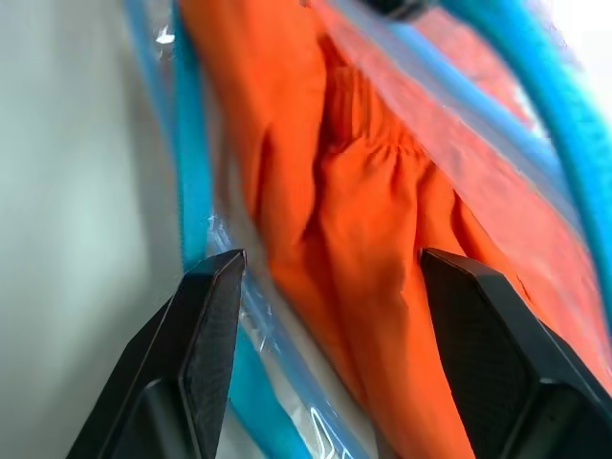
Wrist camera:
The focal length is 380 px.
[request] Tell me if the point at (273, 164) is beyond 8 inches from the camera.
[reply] no
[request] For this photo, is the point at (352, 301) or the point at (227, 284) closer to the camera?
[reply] point at (227, 284)
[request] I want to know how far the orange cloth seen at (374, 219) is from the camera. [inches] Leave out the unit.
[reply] 4.5
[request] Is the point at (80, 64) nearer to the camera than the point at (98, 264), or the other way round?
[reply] point at (98, 264)
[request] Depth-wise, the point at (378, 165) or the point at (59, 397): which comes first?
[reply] point at (59, 397)
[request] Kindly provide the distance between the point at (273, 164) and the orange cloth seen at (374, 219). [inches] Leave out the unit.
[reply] 1.4
